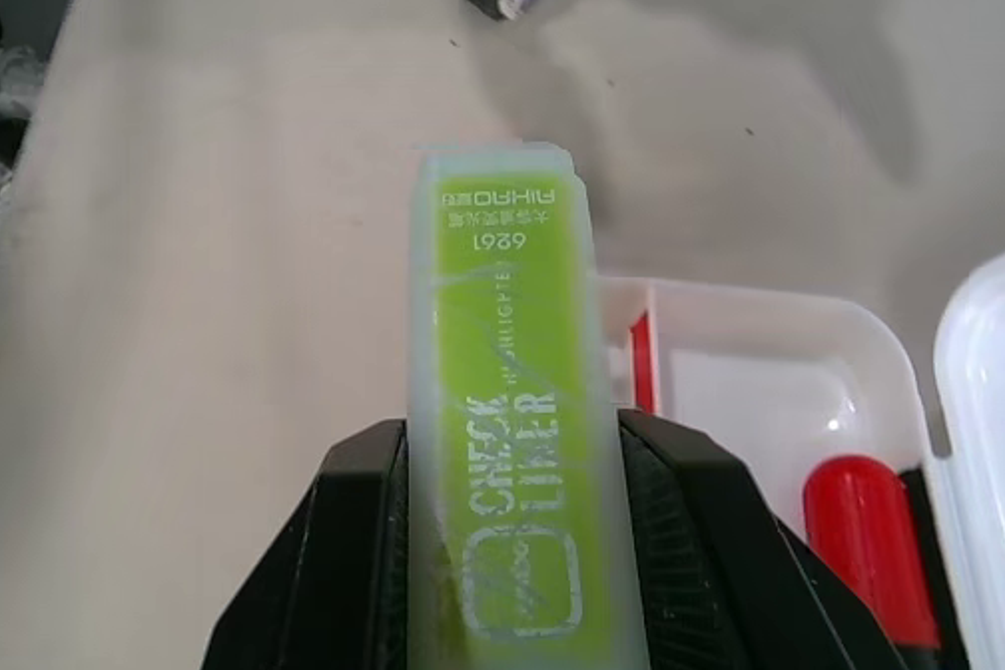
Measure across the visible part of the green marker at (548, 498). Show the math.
Real span: about 2.3 cm
Edges: (411, 498), (625, 498)
Span in the image = 625 - 411 = 214 px
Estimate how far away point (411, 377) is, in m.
0.096
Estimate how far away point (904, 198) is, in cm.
19.3
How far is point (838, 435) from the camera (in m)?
0.165
